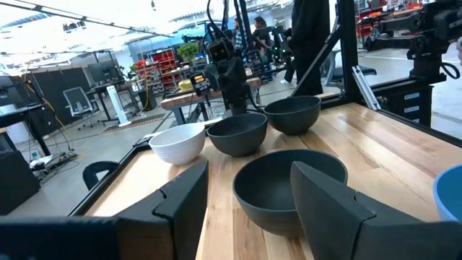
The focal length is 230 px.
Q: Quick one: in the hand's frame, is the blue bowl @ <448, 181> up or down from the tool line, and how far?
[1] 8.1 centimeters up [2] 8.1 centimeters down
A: [2]
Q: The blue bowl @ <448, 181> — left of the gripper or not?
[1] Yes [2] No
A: [2]
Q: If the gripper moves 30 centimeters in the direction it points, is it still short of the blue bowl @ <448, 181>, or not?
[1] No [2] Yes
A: [1]
